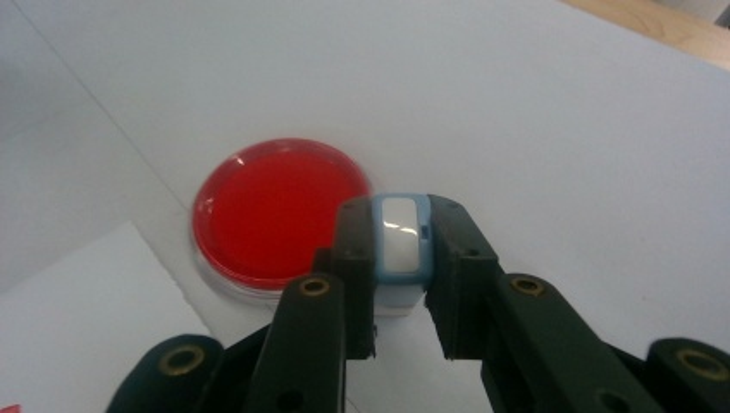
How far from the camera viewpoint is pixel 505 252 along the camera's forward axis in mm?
163

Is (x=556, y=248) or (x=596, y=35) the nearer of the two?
(x=556, y=248)

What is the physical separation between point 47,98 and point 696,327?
342 millimetres

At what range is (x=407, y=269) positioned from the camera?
8.7 centimetres

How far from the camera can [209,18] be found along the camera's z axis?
26.7 cm

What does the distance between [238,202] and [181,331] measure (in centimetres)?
5.6

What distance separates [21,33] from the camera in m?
0.25

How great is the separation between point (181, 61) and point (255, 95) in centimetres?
6.3

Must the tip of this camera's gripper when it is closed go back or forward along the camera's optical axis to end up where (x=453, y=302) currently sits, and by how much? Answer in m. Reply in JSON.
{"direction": "back", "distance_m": 0.037}

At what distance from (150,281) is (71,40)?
0.20 meters

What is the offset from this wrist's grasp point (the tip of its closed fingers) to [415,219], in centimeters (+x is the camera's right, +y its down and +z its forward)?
(0.4, -0.3, -2.0)

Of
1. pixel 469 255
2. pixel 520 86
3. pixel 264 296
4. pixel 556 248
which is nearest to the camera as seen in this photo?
pixel 469 255

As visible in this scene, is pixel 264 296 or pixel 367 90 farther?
pixel 367 90

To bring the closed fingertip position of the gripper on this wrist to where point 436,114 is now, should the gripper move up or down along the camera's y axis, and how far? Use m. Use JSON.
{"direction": "up", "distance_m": 0.058}

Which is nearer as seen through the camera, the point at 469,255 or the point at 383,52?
the point at 469,255

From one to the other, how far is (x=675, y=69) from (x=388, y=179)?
0.20m

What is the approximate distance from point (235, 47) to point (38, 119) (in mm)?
119

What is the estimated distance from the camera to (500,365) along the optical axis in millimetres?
68

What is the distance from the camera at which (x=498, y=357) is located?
70 mm

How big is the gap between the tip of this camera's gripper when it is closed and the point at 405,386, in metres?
0.06

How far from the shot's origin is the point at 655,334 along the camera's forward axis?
0.14 metres

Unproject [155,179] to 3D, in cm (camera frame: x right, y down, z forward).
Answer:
(-10.4, -1.3, 18.6)

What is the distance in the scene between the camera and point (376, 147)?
7.77 inches

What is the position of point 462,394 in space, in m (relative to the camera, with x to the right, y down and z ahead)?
(0.035, 0.067, 0.132)

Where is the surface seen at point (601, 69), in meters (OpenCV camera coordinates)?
(0.150, -0.086, 0.234)

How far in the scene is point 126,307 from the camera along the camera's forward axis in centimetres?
14.9

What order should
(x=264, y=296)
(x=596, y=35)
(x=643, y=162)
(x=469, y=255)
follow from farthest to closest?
(x=596, y=35) > (x=643, y=162) > (x=264, y=296) > (x=469, y=255)
